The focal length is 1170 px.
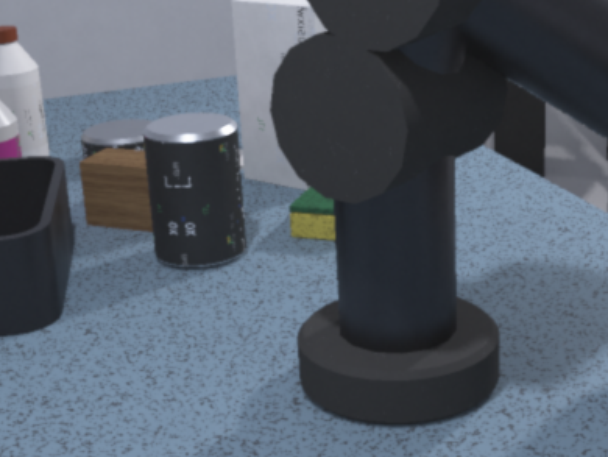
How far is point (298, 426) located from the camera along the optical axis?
68.5 centimetres

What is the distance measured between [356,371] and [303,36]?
1.452 feet

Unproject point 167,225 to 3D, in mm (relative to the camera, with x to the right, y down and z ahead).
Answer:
(-106, -2, 912)

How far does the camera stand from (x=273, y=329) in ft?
2.659

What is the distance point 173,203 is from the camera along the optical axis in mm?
901

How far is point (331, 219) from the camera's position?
37.63 inches

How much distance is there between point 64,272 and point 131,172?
13.3 centimetres

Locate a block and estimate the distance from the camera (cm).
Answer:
[116, 189], 100.7 cm

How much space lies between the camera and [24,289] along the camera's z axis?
32.15 inches

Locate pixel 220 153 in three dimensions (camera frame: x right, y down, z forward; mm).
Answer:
(-64, -57, 894)

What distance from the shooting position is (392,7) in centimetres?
58.8

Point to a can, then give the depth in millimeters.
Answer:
(195, 189), 895 millimeters

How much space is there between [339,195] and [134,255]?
1.145 feet

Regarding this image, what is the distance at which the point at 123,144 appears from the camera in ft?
3.809

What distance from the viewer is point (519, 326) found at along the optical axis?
793 mm
